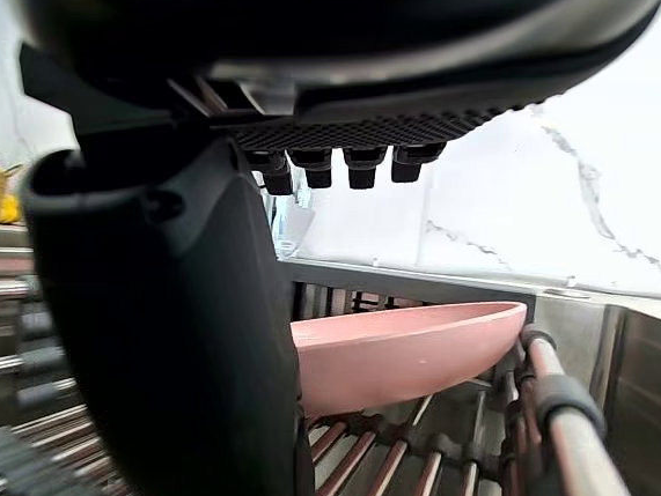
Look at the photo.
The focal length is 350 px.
Operator: Judging from the image, how far is the surface at (251, 71) from the surface at (586, 441) in inches? Round it.
Robot: 4
Operator: Judging from the image, how far is the surface at (227, 135) from the surface at (559, 406) in inches? Round it.
Robot: 4
Operator: Judging from the image, how far is the surface at (323, 120) from the surface at (458, 260) in inches? Round it.
Robot: 15
Operator: Guess how far the surface at (586, 441) is from the lens. Give it in inches. Round it.
Robot: 3
